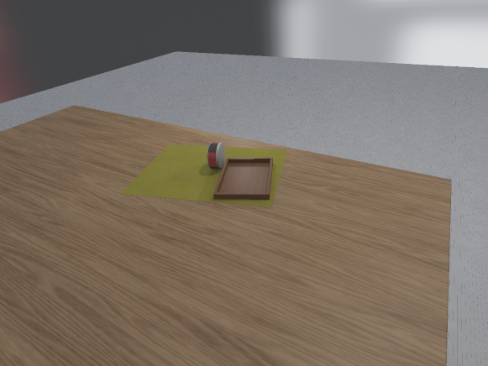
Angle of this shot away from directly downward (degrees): 55
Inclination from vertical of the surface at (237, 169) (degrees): 90
